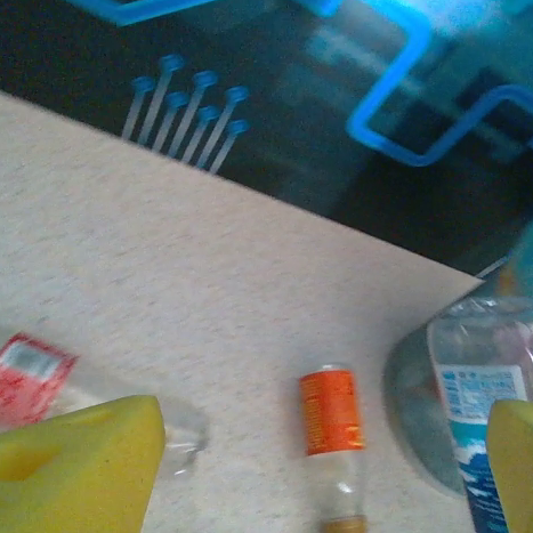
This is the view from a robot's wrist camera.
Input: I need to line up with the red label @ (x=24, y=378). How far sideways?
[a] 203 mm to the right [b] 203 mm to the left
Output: b
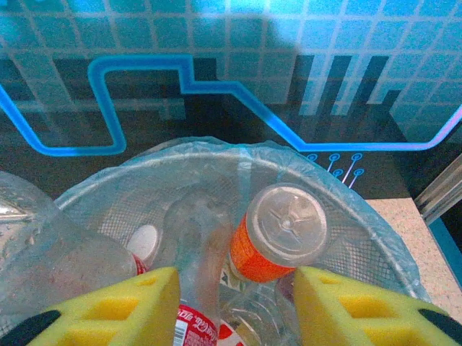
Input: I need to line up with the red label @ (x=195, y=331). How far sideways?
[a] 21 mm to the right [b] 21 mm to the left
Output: b
